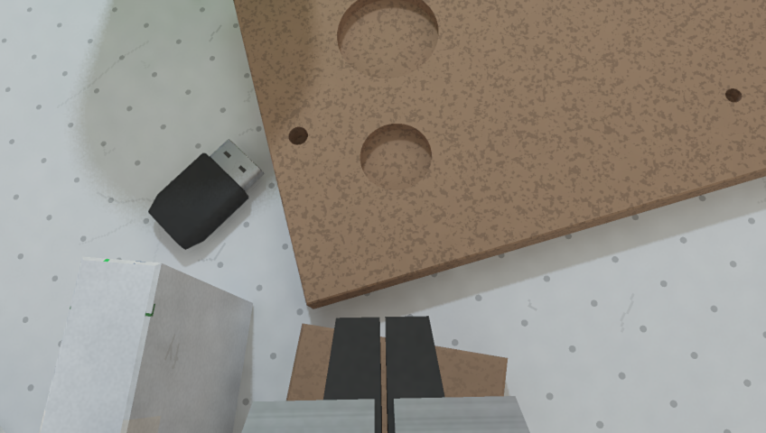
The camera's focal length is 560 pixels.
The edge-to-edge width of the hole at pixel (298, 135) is 6 millimeters.
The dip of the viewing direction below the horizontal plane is 73°.
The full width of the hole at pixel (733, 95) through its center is 5 millimeters.
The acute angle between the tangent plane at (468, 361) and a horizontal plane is 0°.
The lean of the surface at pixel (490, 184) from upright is 90°.
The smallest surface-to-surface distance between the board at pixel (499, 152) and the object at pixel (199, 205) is 5 millimeters.
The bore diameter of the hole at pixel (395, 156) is 23 millimeters.
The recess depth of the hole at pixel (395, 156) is 5 millimeters.
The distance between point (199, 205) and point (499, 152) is 97 millimeters.
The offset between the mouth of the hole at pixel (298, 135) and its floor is 7 millimeters.
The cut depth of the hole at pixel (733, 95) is 4 millimeters.
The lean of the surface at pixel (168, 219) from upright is 83°.
